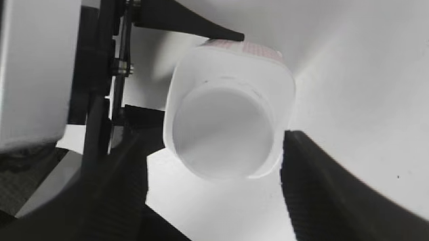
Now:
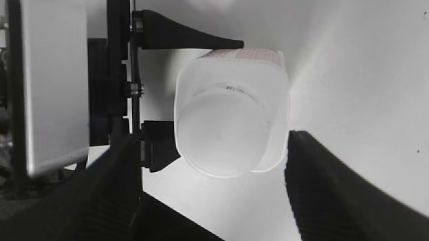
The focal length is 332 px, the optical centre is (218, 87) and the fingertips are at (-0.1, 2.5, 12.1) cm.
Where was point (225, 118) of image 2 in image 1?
[226, 119]
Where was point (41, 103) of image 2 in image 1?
[16, 69]
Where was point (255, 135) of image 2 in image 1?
[257, 140]
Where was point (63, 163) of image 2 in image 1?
[32, 143]
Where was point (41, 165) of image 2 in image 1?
[6, 142]
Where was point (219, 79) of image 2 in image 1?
[223, 73]
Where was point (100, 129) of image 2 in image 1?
[79, 108]
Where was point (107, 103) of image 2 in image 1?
[90, 79]
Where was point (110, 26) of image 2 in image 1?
out of view
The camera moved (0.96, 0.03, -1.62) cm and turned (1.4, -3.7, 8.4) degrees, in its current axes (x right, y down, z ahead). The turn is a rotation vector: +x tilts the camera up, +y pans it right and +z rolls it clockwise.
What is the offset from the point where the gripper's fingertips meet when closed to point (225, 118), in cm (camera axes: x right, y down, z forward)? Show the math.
Same point in image 1: (226, 119)
Lens distortion: small
Without the rotation = (226, 119) rotated by (-1.4, 3.7, -8.4) degrees = (253, 124)
Shift in x = 253 − 225 = 28 px
Pixels from centre = 253 − 218 = 35 px
Depth = (focal length × move right − pixels from centre × move ahead) / shift = (332 × 0.96 − 35 × (-1.62)) / 28 = (318.72 − (-56.7)) / 28 = 375.42 / 28 = 13.4 cm
Right of the camera = (x − centre x) × depth / focal length = (225 − 218) × 13.4 / 332 = 0.3 cm
Down from the camera = (y − centre y) × depth / focal length = (118 − 87) × 13.4 / 332 = 1.3 cm
From the fingertips = (right, down, depth) − fingertips = (0.3, 1.3, 13.4) − (-0.1, 2.5, 12.1) = (0.4, -1.2, 1.3) cm
Between the fingers? no
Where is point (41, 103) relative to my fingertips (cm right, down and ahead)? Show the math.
Same point in image 1: (16, 69)
Lens distortion: small
Without the rotation = (16, 69) rotated by (-1.4, 3.7, -8.4) degrees = (44, 105)
Shift in x = 44 − 41 = 3 px, too small to triangulate
Depth by eye ≈ 12.5 cm
Right of the camera = (x − centre x) × depth / focal length = (41 − 218) × 12.5 / 332 = -6.7 cm
Down from the camera = (y − centre y) × depth / focal length = (103 − 87) × 12.5 / 332 = 0.6 cm
From the fingertips = (right, down, depth) − fingertips = (-6.7, 0.6, 12.5) − (-0.1, 2.5, 12.1) = (-6.6, -1.9, 0.4) cm
Between the fingers? no
